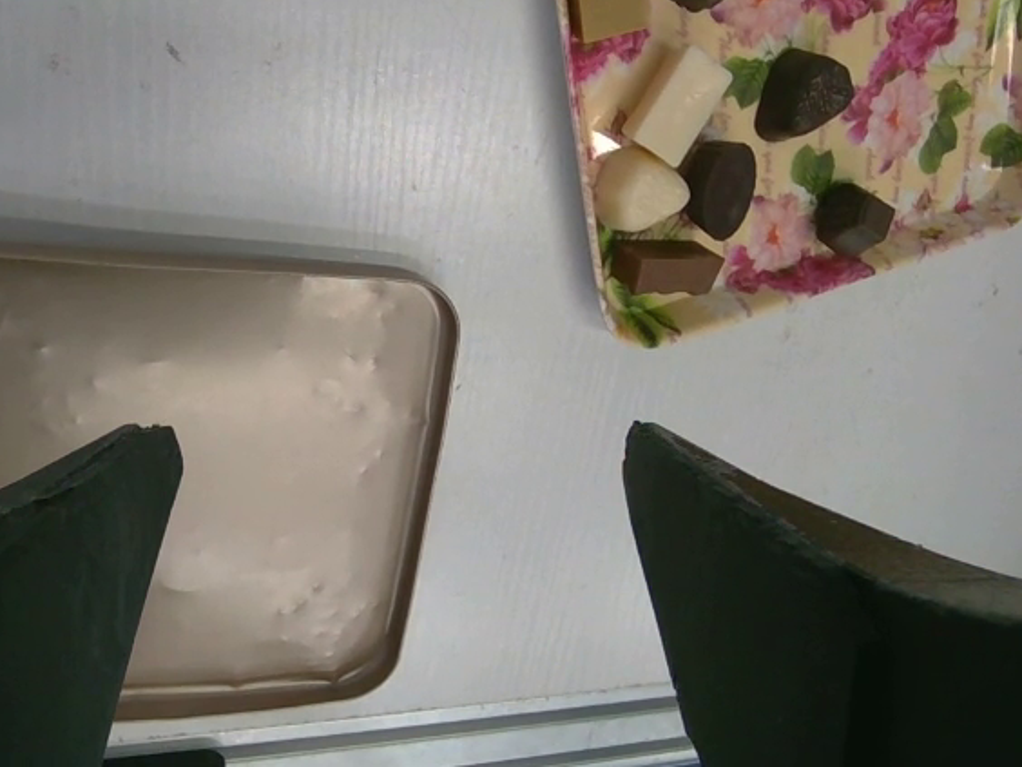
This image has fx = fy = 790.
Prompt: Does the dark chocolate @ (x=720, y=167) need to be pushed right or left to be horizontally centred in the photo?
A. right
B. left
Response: B

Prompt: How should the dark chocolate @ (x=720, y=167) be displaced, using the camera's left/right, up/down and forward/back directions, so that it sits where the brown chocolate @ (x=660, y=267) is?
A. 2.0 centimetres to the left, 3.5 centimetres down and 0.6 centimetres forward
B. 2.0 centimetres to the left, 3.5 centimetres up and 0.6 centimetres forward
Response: A

